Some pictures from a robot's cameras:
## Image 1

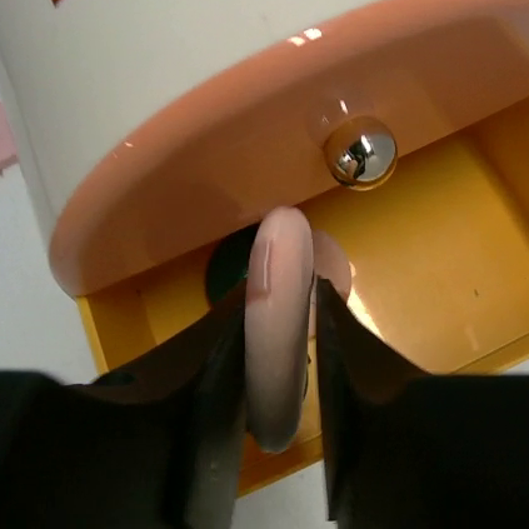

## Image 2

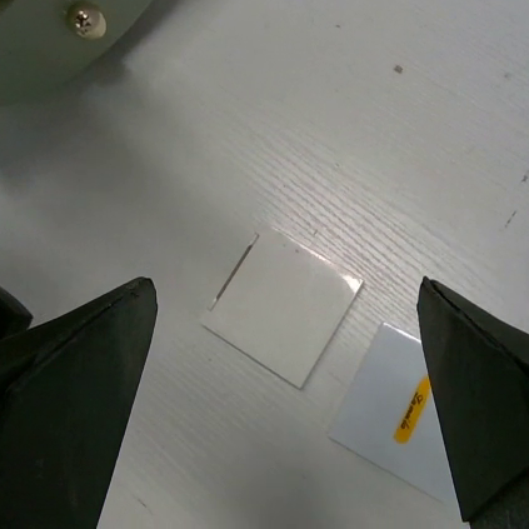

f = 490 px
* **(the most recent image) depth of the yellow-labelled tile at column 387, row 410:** 28.6 cm
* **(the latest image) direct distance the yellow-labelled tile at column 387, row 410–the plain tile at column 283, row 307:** 8.8 cm
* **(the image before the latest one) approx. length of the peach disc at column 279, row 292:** 5.7 cm
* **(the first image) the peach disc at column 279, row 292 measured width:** 1.3 cm
